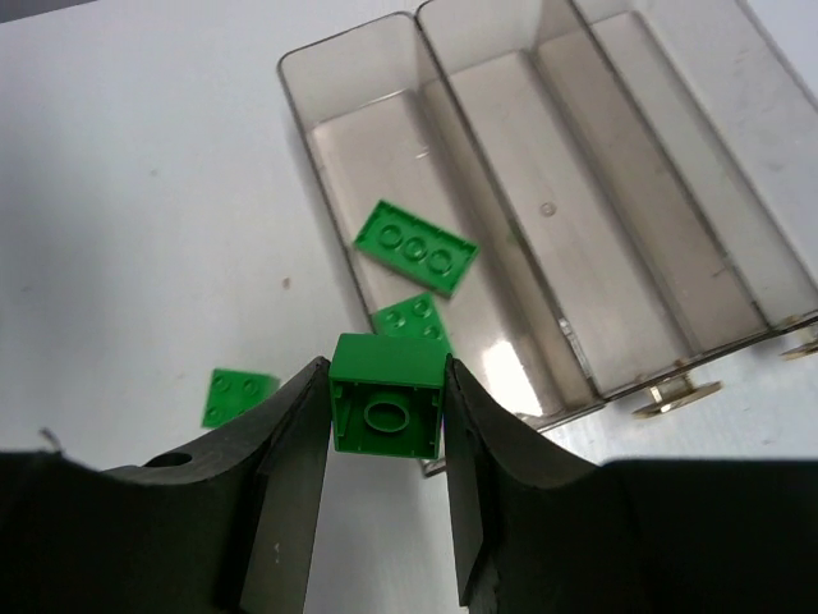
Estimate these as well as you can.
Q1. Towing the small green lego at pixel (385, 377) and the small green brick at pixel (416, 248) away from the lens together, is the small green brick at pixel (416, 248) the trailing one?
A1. no

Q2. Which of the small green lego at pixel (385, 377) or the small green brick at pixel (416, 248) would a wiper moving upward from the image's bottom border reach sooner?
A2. the small green lego

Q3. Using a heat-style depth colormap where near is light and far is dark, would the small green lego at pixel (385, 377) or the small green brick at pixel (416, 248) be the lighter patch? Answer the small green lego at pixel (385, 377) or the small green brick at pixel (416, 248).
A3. the small green lego

